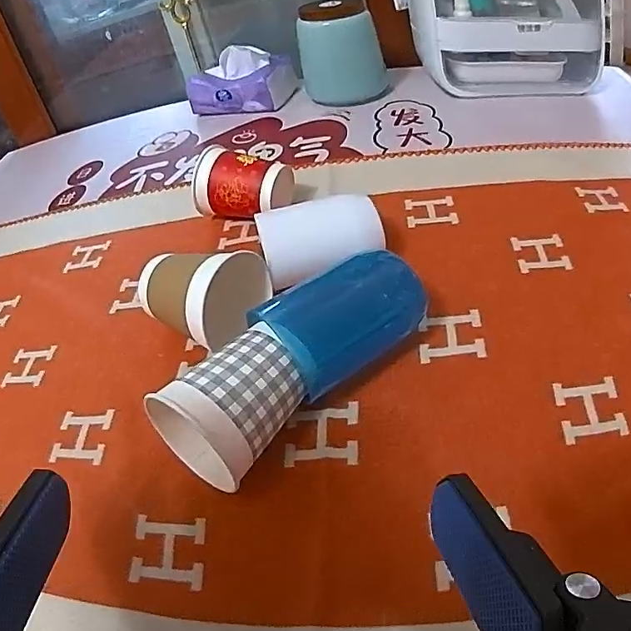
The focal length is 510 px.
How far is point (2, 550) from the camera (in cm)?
8.3
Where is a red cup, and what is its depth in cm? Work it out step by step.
Position in the image: (238, 182)
Edge pixels: (194, 179), (294, 189)
Size in the image = sqrt((294 - 194)**2 + (189 - 179)**2) = 100 px
Actual size ~ 9.2 cm
Depth = focal length * actual size / size in the image = 510 * 9.2 / 100 = 46.9 cm
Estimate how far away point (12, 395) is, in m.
0.41
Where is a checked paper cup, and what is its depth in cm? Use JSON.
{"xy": [226, 394], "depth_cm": 27.1}
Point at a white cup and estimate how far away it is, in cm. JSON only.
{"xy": [320, 236], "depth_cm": 36.7}
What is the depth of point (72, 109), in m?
0.85
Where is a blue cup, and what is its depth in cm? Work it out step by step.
Position in the image: (344, 313)
Edge pixels: (320, 274), (375, 362)
Size in the image = sqrt((375 - 320)**2 + (362 - 274)**2) = 104 px
Actual size ~ 6.4 cm
Depth = focal length * actual size / size in the image = 510 * 6.4 / 104 = 31.4 cm
